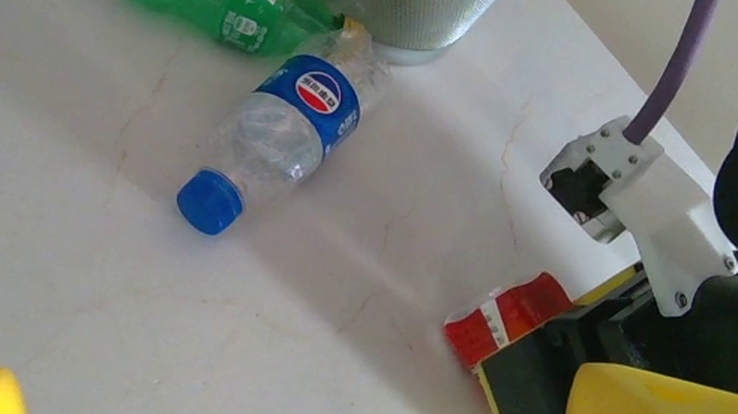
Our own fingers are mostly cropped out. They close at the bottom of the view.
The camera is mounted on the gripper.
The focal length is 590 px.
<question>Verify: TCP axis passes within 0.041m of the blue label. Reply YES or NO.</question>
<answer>YES</answer>
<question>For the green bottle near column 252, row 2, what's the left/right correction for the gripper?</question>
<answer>Left by 0.024m</answer>
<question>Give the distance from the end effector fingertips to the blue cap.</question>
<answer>Approximately 0.200m</answer>
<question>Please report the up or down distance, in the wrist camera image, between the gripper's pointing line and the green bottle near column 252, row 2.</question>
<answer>Up by 0.013m</answer>
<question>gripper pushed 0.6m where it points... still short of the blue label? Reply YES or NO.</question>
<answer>NO</answer>
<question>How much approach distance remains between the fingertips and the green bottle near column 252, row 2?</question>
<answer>Approximately 0.300m</answer>
